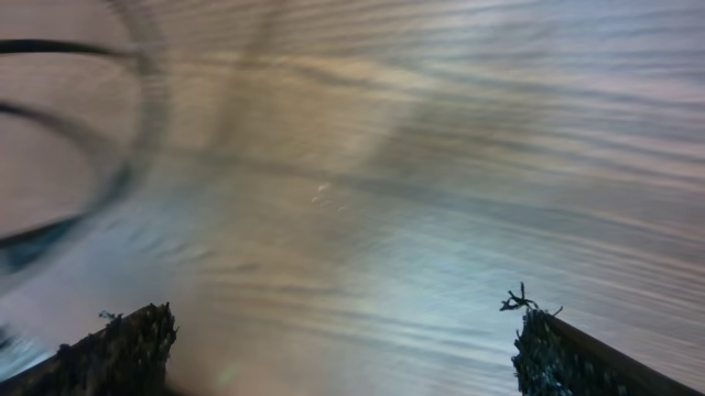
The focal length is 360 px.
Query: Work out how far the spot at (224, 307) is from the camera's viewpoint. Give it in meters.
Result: 0.332 m
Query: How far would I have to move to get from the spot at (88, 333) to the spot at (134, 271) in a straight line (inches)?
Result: 6.9 in
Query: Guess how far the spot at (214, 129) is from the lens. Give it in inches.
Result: 10.7 in
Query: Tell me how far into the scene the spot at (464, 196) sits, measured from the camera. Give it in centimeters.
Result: 21.1 cm
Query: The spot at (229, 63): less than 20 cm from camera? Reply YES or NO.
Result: NO
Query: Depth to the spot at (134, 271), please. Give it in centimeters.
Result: 37.3 cm
